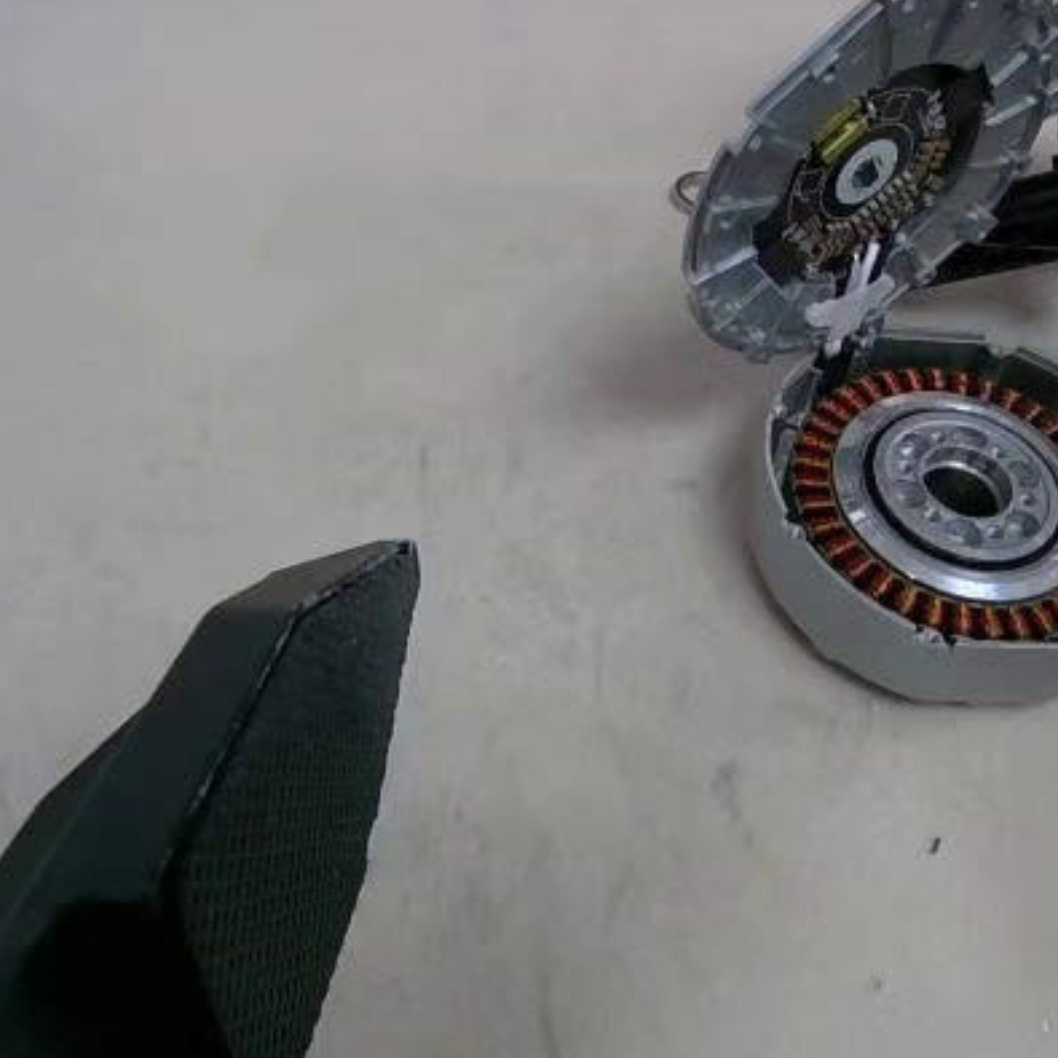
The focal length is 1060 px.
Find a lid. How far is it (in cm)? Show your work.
Position in the image: (874, 164)
Edge pixels: (700, 317), (1055, 2)
Size in the image = sqrt((1055 - 700)**2 + (317 - 2)**2) = 475 px
Real size ~ 8.3 cm
Depth = focal length * real size / size in the image = 1060 * 8.3 / 475 = 18.5 cm
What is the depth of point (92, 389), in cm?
25.2
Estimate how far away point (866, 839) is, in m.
0.204
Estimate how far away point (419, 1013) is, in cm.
17.7
